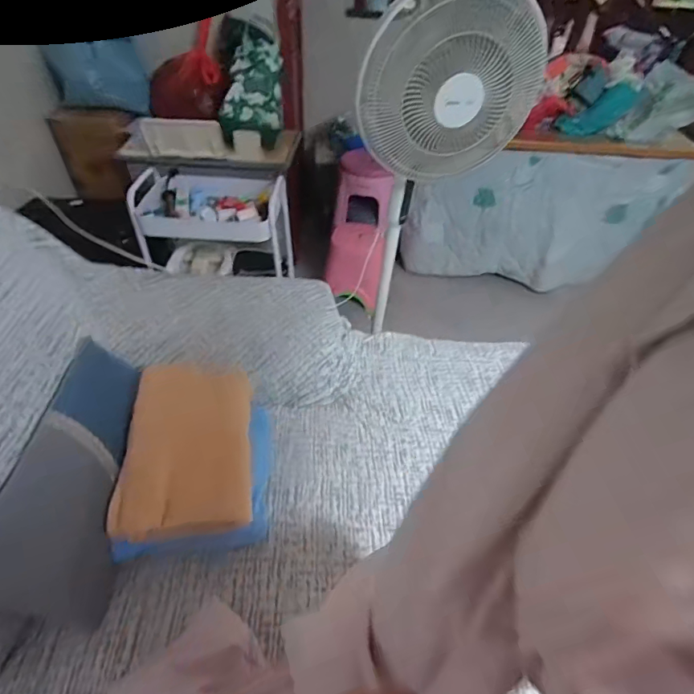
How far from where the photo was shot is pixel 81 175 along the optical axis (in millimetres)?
1811

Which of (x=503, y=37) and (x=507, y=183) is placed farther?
(x=507, y=183)

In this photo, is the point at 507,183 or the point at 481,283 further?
the point at 481,283

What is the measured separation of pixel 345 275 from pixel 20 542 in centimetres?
177.8

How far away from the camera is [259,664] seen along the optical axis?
0.80 m

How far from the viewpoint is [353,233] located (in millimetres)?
2195

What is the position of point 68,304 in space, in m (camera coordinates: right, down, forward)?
(-0.714, -0.110, 1.185)

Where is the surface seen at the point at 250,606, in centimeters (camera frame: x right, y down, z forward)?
(-18.3, 48.8, 87.1)

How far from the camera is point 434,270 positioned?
8.333ft

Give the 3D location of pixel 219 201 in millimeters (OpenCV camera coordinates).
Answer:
(-418, -478, 1514)

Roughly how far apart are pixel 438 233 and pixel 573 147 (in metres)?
0.73

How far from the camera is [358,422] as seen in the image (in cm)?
120.8

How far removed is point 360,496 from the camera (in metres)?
1.05

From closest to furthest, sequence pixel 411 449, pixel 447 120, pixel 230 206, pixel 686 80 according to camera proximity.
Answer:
pixel 447 120, pixel 411 449, pixel 230 206, pixel 686 80

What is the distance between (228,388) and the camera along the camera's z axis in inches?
38.98

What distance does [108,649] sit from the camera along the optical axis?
2.738 ft

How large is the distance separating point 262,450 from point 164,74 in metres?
1.40

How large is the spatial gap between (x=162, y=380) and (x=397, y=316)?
1.88 metres

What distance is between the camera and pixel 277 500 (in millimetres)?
1028

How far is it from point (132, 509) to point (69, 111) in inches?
61.29

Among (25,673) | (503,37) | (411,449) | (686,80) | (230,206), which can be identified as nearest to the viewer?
(25,673)

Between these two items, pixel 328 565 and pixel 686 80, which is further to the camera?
pixel 686 80

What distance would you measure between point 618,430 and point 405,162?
3.139ft
